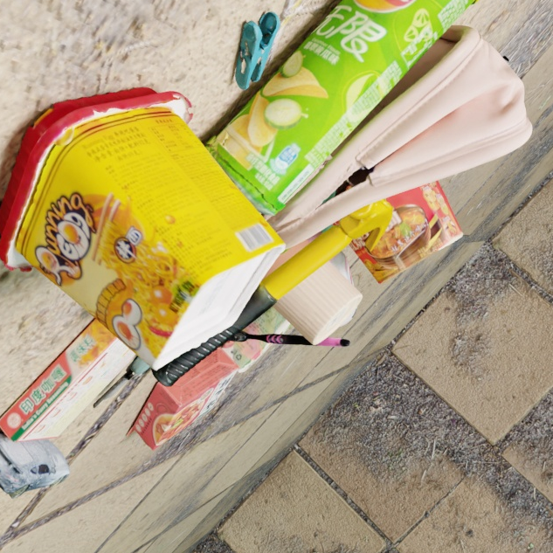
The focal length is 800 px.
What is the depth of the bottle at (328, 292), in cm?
103.0
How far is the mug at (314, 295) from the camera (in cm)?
90.8
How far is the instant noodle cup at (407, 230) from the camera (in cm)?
89.5
